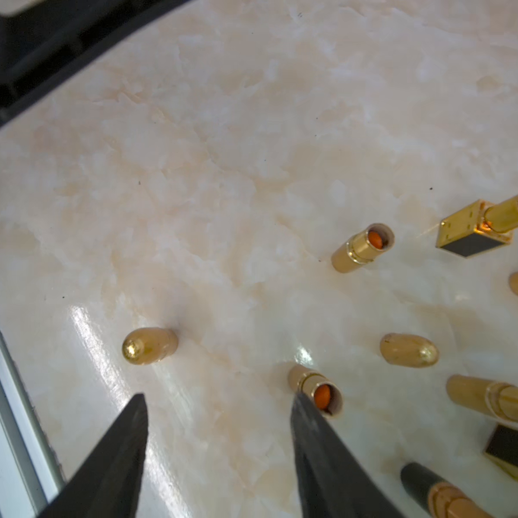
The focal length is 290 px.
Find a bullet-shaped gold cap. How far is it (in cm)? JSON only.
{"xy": [404, 349], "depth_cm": 18.0}
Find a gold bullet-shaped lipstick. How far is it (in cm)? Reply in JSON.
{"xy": [370, 243], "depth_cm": 16.6}
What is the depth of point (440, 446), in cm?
18.6
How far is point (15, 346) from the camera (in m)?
0.22
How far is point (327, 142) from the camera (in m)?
0.25
